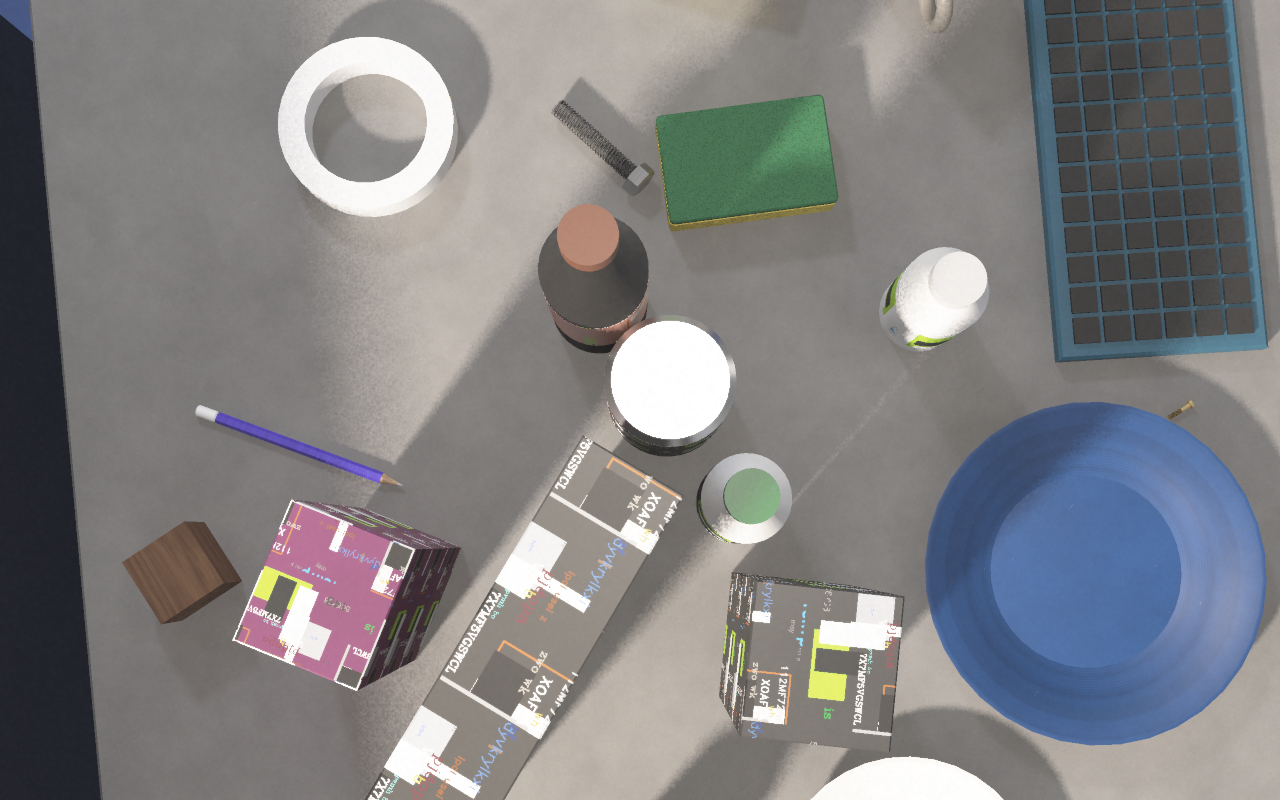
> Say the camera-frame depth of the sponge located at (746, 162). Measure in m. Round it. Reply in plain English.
It's roughly 0.97 m from the lens.
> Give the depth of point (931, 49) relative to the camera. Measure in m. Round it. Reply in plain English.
It's roughly 1.00 m from the lens.
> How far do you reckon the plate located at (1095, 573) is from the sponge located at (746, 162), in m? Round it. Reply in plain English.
Close to 0.33 m.
